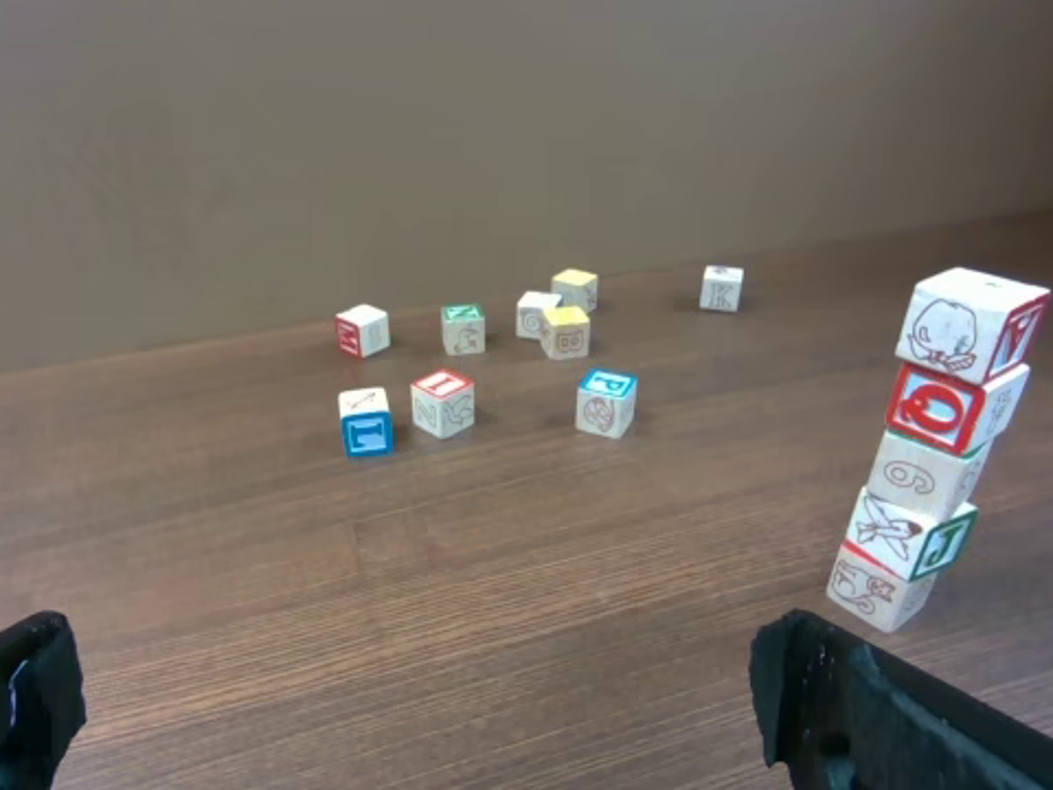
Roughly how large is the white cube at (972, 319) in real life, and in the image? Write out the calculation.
Actual size ≈ 3.8 cm
Opposite edges: (954, 376), (988, 274)
Apparent size = √((988 − 954)² + (376 − 274)²) = 108 px
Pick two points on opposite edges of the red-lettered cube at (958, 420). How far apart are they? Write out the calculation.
Actual size ≈ 2.7 cm
Opposite edges: (958, 380), (958, 453)
Apparent size = 453 − 380 = 73 px
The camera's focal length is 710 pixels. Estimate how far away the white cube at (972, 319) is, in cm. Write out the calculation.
Distance = focal length × actual size / apparent size = 710 × 3.8 / 108 = 25.0 cm
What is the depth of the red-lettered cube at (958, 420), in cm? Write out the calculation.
Distance = focal length × actual size / apparent size = 710 × 2.7 / 73 = 26.3 cm
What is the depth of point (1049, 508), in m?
0.365
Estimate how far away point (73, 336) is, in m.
0.581
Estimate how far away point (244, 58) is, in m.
0.518
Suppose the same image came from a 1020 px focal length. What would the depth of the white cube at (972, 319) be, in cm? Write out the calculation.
Distance = focal length × actual size / apparent size = 1020 × 3.8 / 108 = 35.9 cm
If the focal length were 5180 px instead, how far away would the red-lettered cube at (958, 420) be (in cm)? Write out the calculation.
Distance = focal length × actual size / apparent size = 5180 × 2.7 / 73 = 191.6 cm
